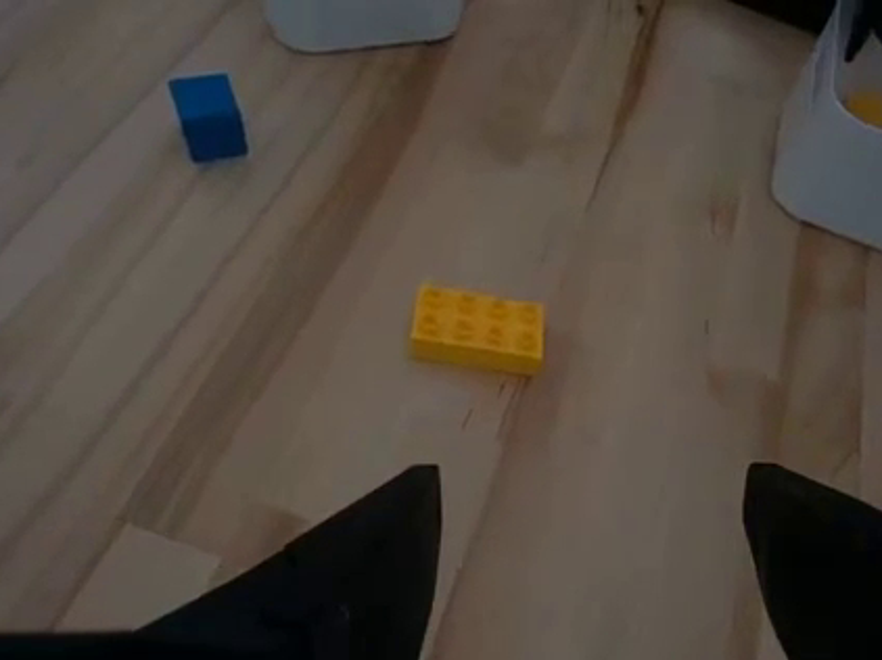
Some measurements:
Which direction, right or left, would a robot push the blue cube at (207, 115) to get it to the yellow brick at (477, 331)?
Right.
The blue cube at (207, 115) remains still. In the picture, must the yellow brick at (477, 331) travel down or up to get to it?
Up.
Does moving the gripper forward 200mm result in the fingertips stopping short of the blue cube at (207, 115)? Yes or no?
Yes.
